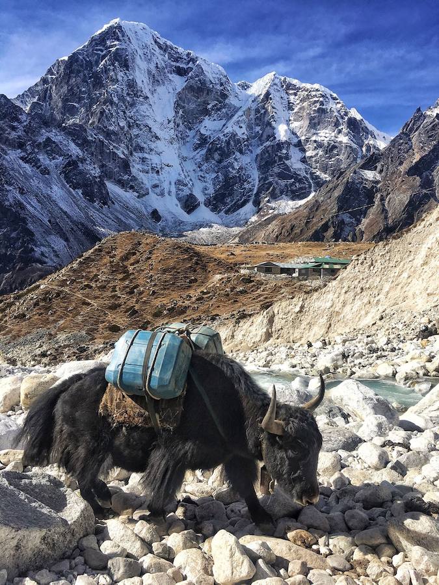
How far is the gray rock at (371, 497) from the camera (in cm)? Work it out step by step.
Endpoints: (354, 500), (391, 493)
Real size ≈ 33.3 cm
Size in pixels = √((391 - 354)² + (500 - 493)²) = 38 px
Focal length ≈ 480 px
Distance from the camera = focal length × real size / size in pixels = 480 × 33.3 / 38 = 420.6 cm
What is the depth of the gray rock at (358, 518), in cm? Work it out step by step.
Endpoints: (344, 520), (369, 520)
Real size ≈ 20.7 cm
Size in pixels = 369 - 344 = 25 px
Distance from the camera = focal length × real size / size in pixels = 480 × 20.7 / 25 = 397.4 cm
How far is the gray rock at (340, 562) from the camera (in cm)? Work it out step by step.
Endpoints: (327, 563), (350, 563)
Real size ≈ 16.1 cm
Size in pixels = 350 - 327 = 23 px
Distance from the camera = focal length × real size / size in pixels = 480 × 16.1 / 23 = 336.0 cm
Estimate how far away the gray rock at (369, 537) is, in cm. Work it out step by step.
Endpoints: (355, 543), (386, 531)
Real size ≈ 25.5 cm
Size in pixels = √((386 - 355)² + (543 - 531)²) = 33 px
Distance from the camera = focal length × real size / size in pixels = 480 × 25.5 / 33 = 370.9 cm
